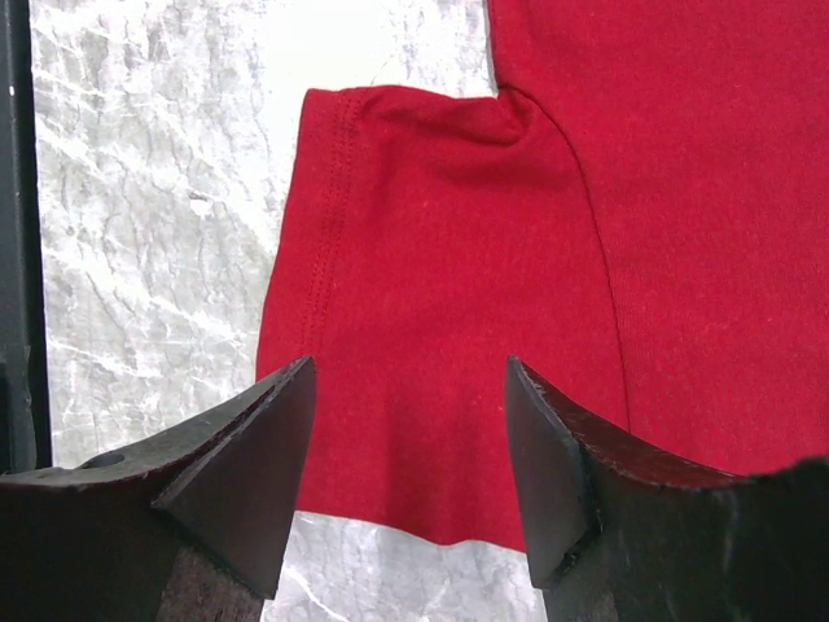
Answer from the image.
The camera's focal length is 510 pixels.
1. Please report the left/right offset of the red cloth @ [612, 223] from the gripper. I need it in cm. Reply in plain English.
Approximately 7.9 centimetres to the right.
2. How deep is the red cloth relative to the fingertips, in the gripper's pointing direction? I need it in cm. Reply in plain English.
Around 7.4 centimetres forward.
